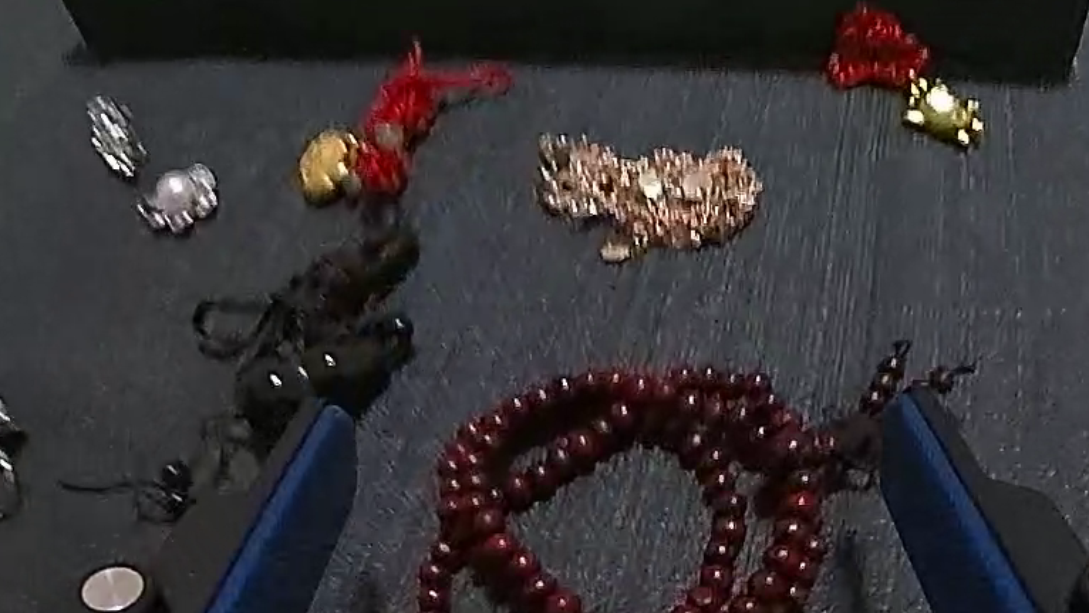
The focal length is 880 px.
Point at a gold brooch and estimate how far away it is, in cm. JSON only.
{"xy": [664, 199], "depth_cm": 18.6}
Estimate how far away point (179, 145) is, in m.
0.23
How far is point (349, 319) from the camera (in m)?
0.17
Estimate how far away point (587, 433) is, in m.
0.15
